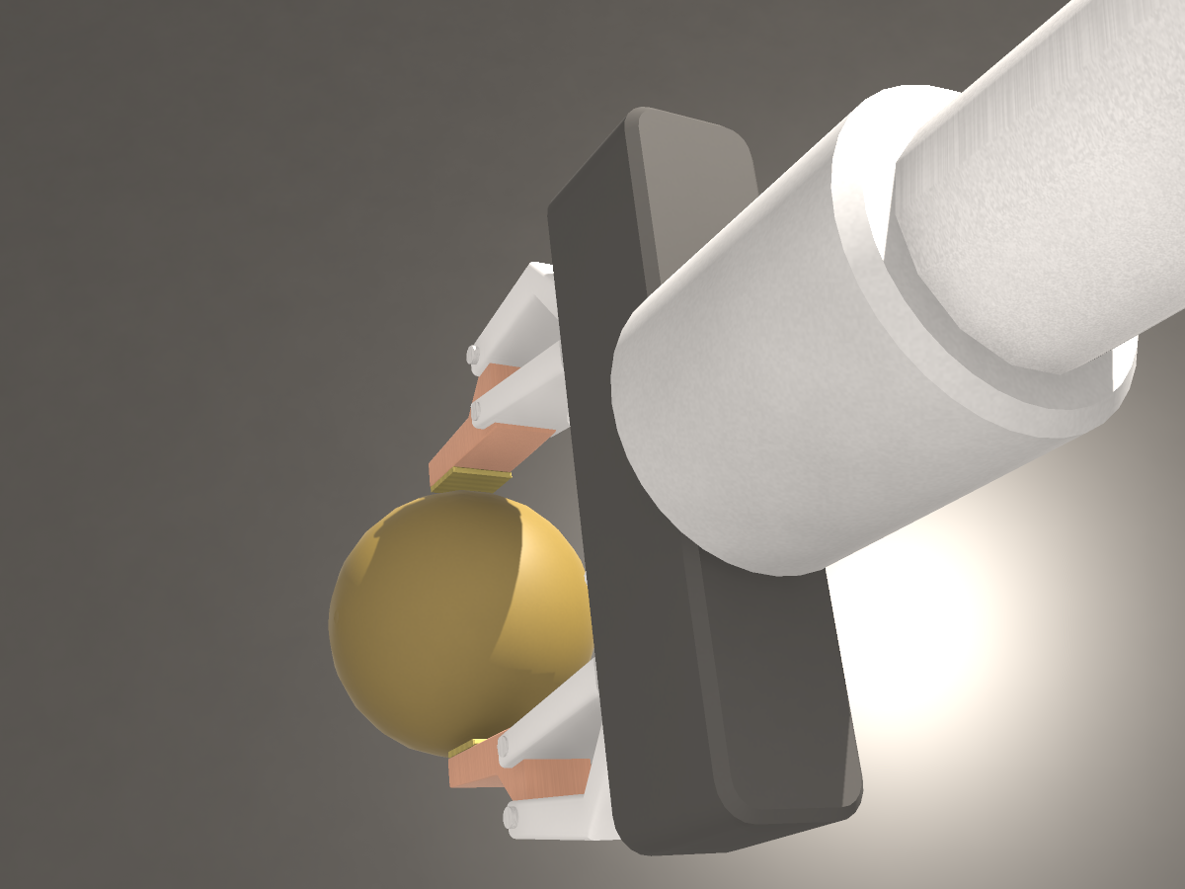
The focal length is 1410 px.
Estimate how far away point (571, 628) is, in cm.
33.6
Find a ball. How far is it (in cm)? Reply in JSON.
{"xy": [457, 618], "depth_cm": 32.2}
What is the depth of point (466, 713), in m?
0.326
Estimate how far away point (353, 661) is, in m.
0.332
